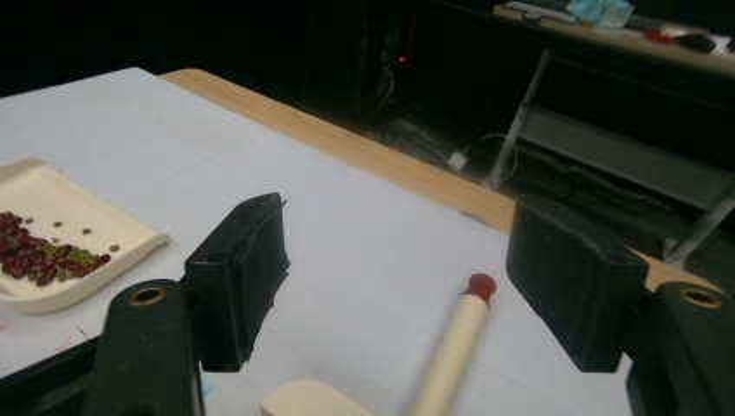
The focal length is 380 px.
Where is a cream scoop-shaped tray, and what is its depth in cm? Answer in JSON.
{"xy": [68, 217], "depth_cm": 31.5}
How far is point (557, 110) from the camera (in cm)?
147.3
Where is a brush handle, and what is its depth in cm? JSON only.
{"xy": [453, 354], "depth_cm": 24.4}
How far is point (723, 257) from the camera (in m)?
1.480
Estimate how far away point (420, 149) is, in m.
1.876
